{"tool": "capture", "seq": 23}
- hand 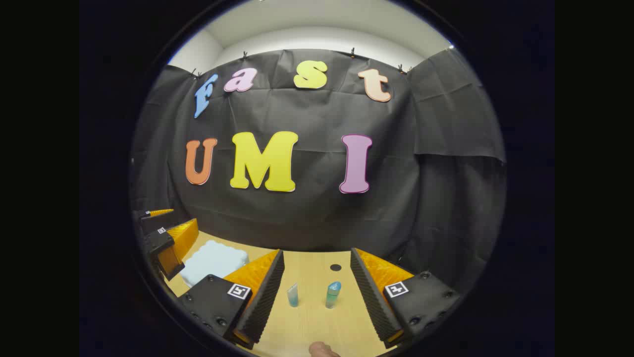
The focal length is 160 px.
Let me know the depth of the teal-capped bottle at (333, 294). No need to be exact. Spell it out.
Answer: three hundred eighty-three millimetres
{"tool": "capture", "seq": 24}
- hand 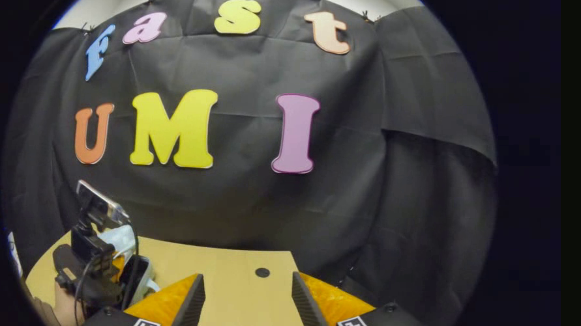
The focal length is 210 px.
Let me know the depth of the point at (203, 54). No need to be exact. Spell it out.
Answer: seven hundred twelve millimetres
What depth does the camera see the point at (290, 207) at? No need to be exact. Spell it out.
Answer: eight hundred fourteen millimetres
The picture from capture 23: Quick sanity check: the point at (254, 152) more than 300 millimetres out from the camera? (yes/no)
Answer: yes
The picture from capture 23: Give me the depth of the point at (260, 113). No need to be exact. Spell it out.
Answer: seven hundred fifty millimetres
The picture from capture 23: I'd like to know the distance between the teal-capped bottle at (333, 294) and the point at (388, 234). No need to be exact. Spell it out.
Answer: five hundred ninety-two millimetres
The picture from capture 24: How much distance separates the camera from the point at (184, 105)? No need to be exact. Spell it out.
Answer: six hundred ninety-nine millimetres
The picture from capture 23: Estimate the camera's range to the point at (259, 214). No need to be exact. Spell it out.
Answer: eight hundred five millimetres
